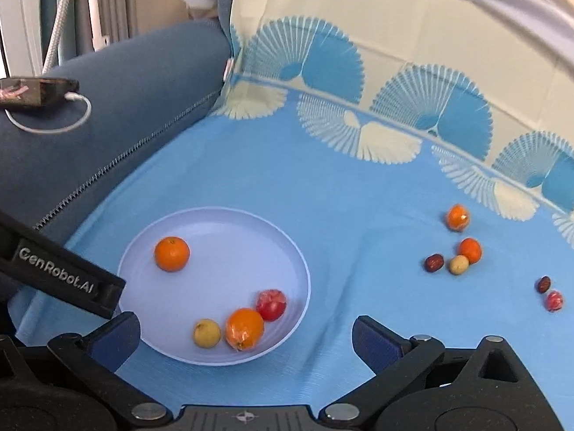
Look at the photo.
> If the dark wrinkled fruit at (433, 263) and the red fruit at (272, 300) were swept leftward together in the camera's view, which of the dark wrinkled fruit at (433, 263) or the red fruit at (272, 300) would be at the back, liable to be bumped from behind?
the dark wrinkled fruit
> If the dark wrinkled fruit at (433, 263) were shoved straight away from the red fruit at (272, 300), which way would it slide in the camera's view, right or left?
right
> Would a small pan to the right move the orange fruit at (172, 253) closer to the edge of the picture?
yes
